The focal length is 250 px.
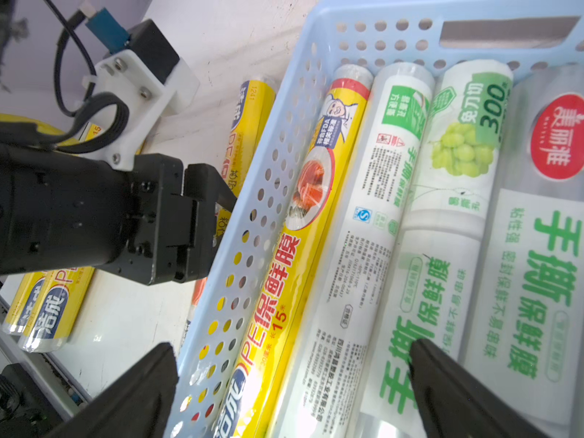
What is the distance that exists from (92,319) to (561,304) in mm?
414

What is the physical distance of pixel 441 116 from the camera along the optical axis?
0.567 feet

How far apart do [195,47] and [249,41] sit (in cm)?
9.5

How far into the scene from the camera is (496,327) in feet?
0.441

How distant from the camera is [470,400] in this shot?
66 millimetres

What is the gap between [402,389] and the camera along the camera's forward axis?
137mm

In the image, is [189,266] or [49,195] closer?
[49,195]

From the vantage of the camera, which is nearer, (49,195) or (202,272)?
(49,195)

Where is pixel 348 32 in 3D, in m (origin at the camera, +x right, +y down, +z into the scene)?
(0.044, -0.137, 0.192)

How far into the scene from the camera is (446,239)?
15.0cm

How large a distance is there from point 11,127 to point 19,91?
1.503ft

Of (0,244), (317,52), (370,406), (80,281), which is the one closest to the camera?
(0,244)

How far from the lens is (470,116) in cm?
16.0

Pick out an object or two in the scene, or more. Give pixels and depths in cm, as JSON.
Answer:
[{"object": "basket", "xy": [324, 23], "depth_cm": 18.9}]

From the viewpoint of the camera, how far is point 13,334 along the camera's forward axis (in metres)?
0.275

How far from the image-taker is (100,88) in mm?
150

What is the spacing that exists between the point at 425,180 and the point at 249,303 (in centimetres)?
15.2

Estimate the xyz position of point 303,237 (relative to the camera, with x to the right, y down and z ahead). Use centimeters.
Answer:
(0.9, 1.3, 18.7)
